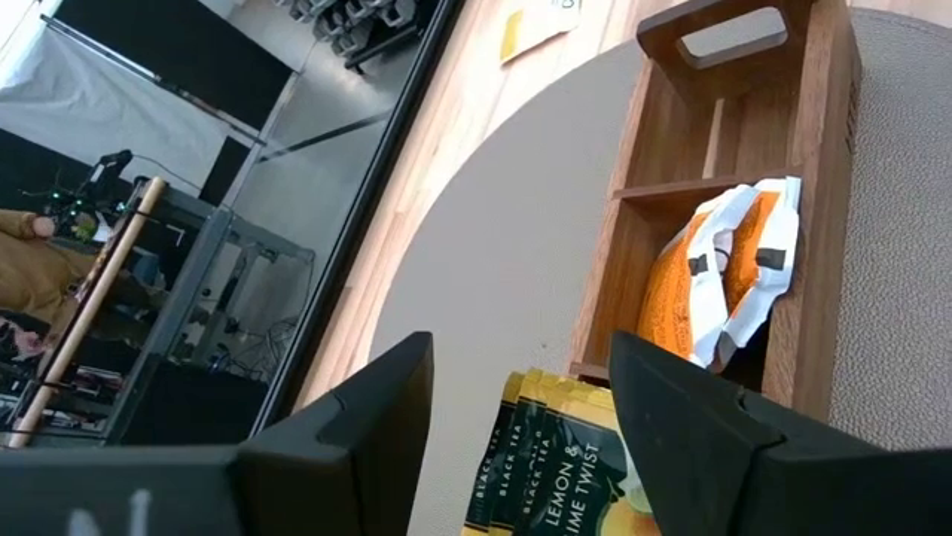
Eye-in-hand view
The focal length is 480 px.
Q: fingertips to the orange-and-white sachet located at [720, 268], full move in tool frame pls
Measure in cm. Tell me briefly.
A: 6.6 centimetres right, 0.5 centimetres up and 4.7 centimetres forward.
